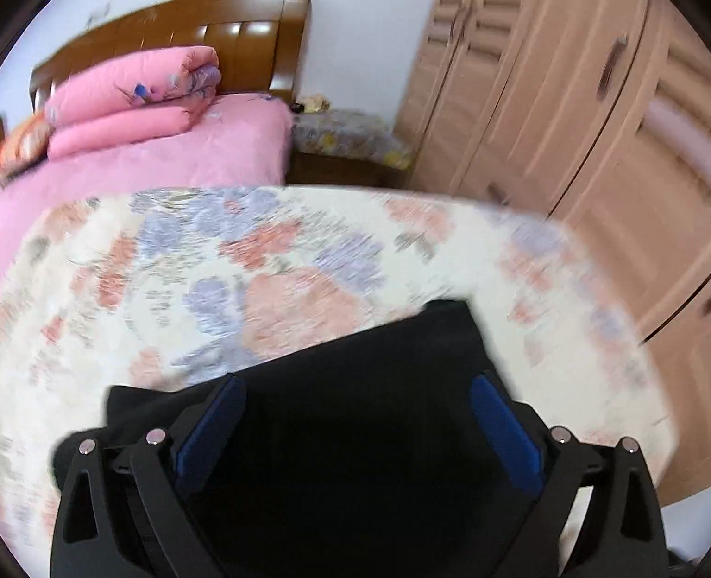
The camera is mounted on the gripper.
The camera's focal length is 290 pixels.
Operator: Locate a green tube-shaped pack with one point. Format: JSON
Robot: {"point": null}
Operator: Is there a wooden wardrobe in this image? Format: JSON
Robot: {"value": true}
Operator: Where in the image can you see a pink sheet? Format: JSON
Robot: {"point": [152, 168]}
